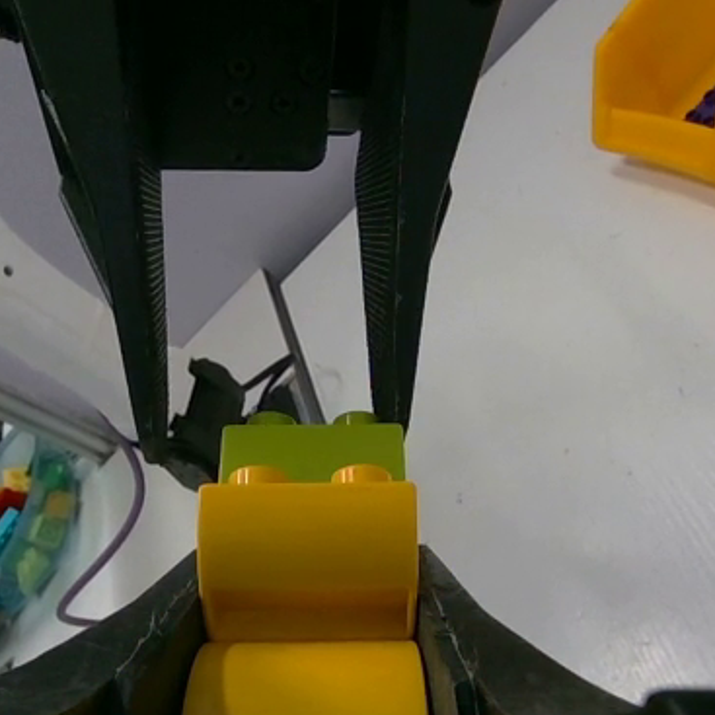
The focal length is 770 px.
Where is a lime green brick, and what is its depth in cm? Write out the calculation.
Position in the image: (306, 452)
Edges: (220, 454), (401, 452)
Span in the image = sqrt((401 - 220)^2 + (454 - 452)^2) = 181 px
Real span: about 3.2 cm
Distance = focal length * real span / span in the image = 770 * 3.2 / 181 = 13.6 cm
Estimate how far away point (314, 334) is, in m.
0.750
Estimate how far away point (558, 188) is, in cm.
59.3
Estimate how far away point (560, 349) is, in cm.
52.7
